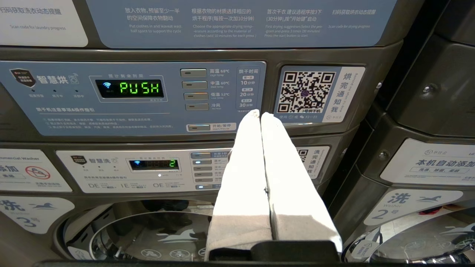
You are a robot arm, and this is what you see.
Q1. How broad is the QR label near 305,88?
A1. ~6.2 cm

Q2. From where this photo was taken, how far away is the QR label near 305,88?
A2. ~29.3 cm

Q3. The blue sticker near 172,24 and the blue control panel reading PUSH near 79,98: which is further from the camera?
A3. the blue control panel reading PUSH

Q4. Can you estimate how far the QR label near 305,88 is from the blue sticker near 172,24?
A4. ~16.5 cm

